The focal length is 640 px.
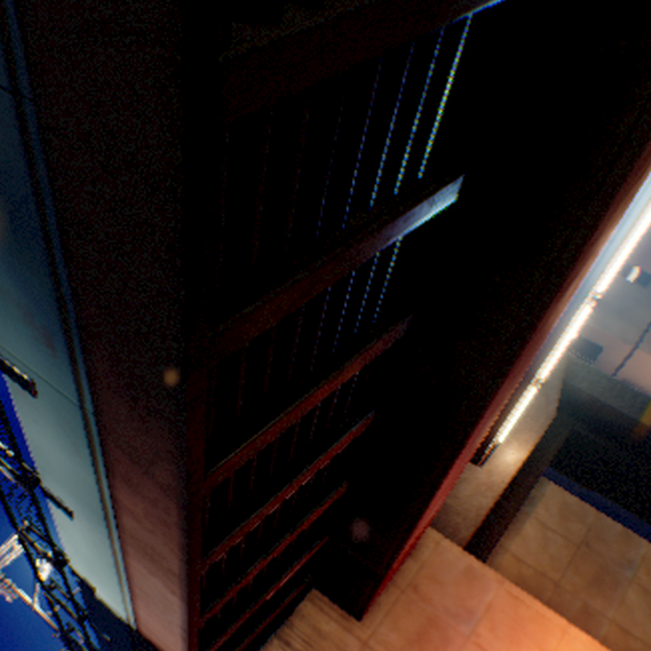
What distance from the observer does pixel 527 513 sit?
18.4 metres

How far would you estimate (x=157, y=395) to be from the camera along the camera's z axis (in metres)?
4.66

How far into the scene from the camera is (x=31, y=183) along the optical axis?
4.08 m

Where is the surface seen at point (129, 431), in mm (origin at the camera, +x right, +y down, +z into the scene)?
(-1711, 925, 5321)

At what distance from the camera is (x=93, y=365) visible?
5.04m

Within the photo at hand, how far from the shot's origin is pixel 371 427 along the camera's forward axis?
352 inches

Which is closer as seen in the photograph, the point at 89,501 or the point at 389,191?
the point at 389,191

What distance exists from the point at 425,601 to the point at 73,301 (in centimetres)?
1082

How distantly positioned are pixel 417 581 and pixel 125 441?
9545mm

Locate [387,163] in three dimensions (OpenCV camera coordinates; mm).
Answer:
(479, -1306, 5866)

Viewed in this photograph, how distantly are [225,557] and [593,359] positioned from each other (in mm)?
26982

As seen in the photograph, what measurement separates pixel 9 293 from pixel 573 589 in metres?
16.6

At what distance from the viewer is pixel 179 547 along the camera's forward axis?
6.14 m

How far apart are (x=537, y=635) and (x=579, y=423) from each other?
8266mm

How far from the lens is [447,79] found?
5656mm

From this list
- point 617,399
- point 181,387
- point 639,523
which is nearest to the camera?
point 181,387

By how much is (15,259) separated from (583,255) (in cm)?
506

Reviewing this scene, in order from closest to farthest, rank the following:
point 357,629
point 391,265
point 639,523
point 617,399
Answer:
1. point 391,265
2. point 357,629
3. point 617,399
4. point 639,523

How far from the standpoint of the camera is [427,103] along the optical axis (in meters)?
5.82

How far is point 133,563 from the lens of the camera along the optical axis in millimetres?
7439

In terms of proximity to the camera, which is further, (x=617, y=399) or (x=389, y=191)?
(x=617, y=399)

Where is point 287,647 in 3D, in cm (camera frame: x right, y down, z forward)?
(-73, 627, 1156)
